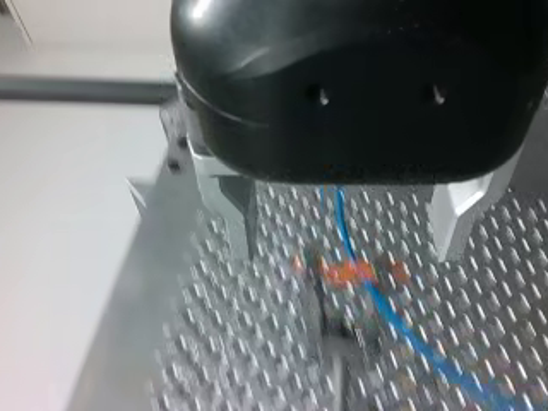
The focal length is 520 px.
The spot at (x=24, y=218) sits 1421 millimeters from the camera.
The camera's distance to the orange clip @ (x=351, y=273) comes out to 378 millimeters.
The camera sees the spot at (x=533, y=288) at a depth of 356 millimeters.
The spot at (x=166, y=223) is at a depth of 428 millimeters.
